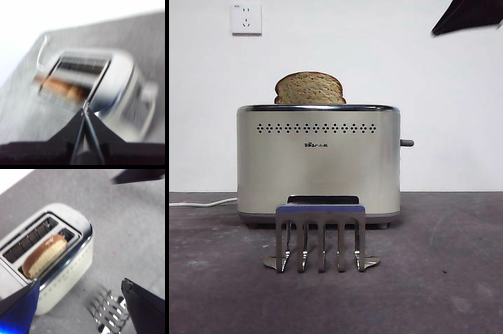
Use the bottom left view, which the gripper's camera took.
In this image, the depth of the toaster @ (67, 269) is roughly 36.3 cm.
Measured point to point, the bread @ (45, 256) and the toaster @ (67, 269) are 6.1 cm apart.
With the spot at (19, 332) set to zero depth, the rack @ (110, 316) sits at 36.5 cm.
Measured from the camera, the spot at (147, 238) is 57.9 cm away.
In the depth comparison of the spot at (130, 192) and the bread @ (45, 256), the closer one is the bread @ (45, 256).
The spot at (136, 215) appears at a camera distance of 62.7 cm.
